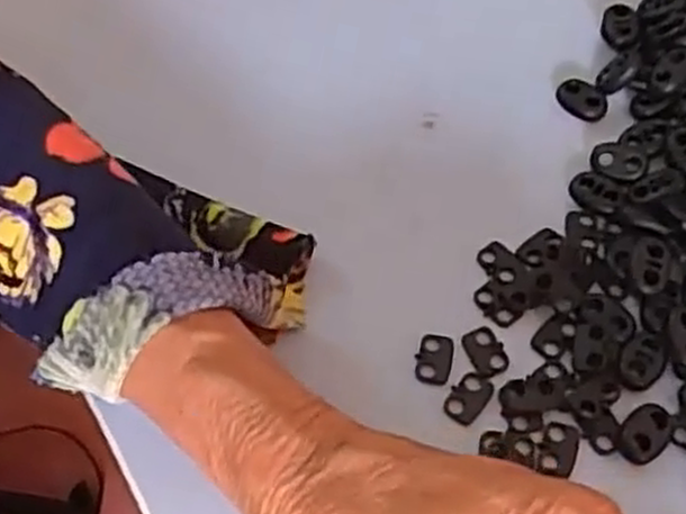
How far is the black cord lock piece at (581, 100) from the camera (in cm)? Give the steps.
Edge pixels: (557, 87), (606, 112)
True size: about 2.3 cm
Size in pixels = sqrt((606 - 557)^2 + (112 - 87)^2) = 55 px
Focal length: about 880 px
Distance from the camera = focal length * true size / size in pixels = 880 * 2.3 / 55 = 36.8 cm
